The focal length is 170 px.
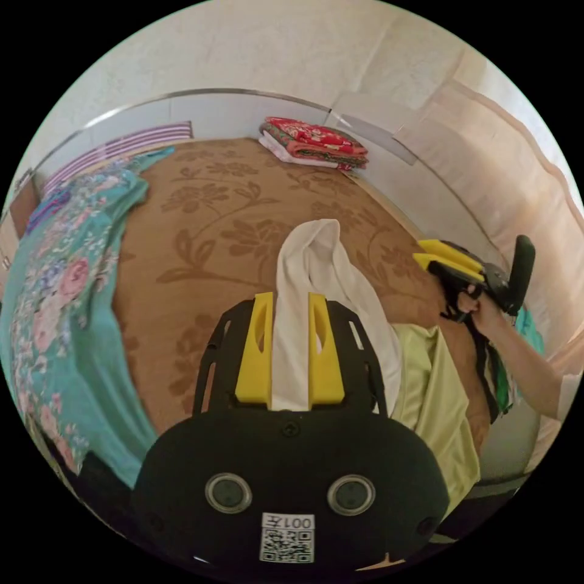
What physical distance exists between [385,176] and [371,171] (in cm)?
9.3

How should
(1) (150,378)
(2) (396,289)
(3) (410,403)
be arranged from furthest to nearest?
(2) (396,289) > (3) (410,403) > (1) (150,378)

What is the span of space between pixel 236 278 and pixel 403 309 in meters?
0.39

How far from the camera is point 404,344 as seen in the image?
0.31 meters

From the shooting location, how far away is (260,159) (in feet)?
1.97

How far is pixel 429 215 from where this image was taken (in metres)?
0.58

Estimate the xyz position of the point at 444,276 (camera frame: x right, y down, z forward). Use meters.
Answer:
(0.526, -0.072, 0.464)

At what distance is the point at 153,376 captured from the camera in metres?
0.18

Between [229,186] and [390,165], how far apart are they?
0.79 meters

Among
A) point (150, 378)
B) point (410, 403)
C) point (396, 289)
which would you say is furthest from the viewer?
point (396, 289)

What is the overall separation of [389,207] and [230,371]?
34.40 inches

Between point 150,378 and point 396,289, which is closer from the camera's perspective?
point 150,378

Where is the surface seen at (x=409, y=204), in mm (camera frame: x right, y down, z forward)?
(557, -449, 649)

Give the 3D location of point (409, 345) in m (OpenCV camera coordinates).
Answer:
(0.247, 0.105, 0.312)

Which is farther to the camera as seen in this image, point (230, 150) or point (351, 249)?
point (230, 150)

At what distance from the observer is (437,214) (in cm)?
55.4

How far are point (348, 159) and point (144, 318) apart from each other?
1.01 m

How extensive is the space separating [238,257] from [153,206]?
1.042 feet

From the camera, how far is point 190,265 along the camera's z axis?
288 mm

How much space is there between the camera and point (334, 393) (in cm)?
6.3

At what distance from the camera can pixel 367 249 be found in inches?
17.61

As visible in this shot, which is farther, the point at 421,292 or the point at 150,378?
the point at 421,292

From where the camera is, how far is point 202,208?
0.37 m
